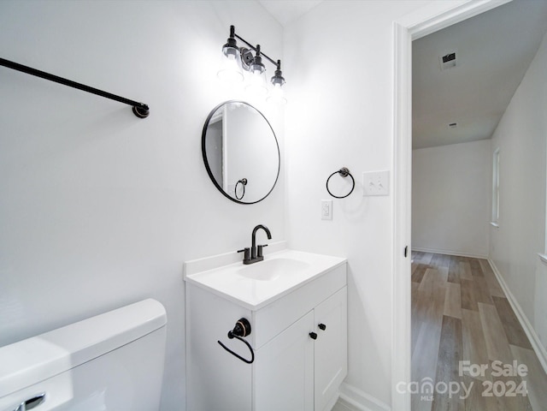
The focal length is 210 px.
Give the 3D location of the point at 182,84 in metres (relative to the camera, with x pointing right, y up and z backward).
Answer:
(-0.44, 0.58, -1.03)

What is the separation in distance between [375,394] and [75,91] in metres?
1.97

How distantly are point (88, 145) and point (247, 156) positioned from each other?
0.77 meters

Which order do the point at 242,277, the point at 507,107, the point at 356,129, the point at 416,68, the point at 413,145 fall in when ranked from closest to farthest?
the point at 242,277, the point at 356,129, the point at 416,68, the point at 507,107, the point at 413,145

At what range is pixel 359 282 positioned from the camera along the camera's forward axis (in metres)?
1.26

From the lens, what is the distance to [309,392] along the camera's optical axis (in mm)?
978

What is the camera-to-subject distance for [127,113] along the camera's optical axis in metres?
0.85

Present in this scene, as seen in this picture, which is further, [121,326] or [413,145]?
[413,145]

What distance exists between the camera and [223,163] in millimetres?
1187

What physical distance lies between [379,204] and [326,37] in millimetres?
1131

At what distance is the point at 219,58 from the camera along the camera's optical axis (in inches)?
46.6

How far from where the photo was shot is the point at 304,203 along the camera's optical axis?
1499 mm

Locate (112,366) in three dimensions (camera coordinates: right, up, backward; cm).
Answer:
(-47, -47, -63)

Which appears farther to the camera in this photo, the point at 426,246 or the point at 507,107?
the point at 426,246

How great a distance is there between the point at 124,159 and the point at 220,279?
641 millimetres

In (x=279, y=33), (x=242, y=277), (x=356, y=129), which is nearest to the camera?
(x=242, y=277)

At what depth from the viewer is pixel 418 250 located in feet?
17.1

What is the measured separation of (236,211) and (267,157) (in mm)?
462

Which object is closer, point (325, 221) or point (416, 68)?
point (325, 221)

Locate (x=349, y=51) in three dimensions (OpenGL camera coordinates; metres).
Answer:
(0.46, 0.93, -1.29)

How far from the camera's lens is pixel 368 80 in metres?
1.22

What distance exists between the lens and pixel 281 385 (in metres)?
0.84

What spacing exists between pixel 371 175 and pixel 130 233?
1208mm
